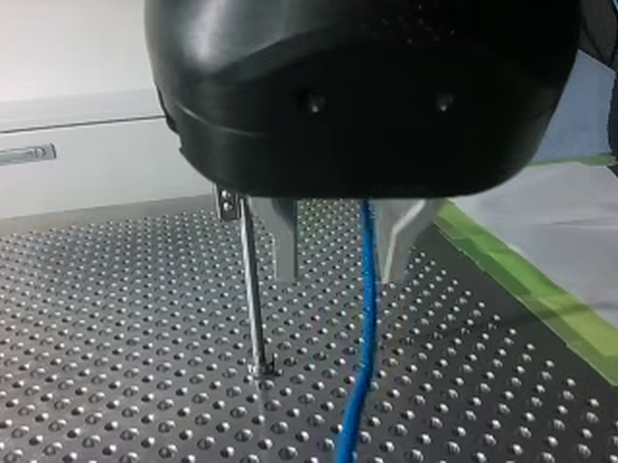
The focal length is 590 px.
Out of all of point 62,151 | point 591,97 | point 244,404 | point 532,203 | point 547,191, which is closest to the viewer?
point 244,404

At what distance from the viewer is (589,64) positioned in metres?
1.071

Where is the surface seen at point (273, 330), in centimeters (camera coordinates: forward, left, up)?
(41.4, 2.5, -7.1)

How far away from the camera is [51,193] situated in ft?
3.677

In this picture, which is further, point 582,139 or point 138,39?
point 138,39

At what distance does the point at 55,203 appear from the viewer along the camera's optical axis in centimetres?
112.7

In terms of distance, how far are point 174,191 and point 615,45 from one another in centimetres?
85.4

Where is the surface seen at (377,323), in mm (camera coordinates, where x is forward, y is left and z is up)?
(417, -49, -65)

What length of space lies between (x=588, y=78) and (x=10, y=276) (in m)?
0.958

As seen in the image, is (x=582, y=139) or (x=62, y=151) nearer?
(x=582, y=139)

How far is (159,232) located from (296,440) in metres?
0.357

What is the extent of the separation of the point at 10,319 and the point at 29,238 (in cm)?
18.8

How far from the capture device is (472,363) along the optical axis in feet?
1.200

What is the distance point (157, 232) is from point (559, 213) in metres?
0.425

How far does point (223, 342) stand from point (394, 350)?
11.9 centimetres

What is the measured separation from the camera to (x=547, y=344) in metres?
0.383

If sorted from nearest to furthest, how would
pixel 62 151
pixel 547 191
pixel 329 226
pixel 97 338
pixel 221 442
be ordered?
pixel 221 442
pixel 97 338
pixel 329 226
pixel 547 191
pixel 62 151

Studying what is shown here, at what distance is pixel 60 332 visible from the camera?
42.6 centimetres

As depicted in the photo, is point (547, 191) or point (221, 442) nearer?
point (221, 442)

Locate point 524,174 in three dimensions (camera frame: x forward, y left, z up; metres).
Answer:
(0.761, -0.275, 0.072)

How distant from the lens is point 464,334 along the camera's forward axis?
39.8 cm

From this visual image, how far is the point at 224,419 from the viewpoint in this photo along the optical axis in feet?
1.067

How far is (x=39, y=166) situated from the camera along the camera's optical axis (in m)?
1.100
